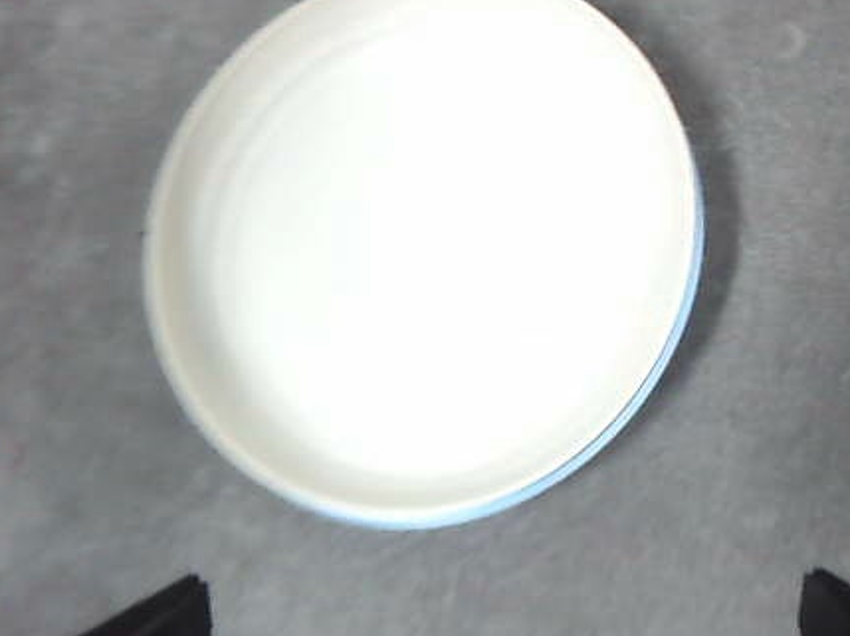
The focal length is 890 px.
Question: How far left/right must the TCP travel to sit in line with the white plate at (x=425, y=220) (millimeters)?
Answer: left by 32 millimeters

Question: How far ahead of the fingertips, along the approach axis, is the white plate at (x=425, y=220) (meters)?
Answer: ~0.25 meters

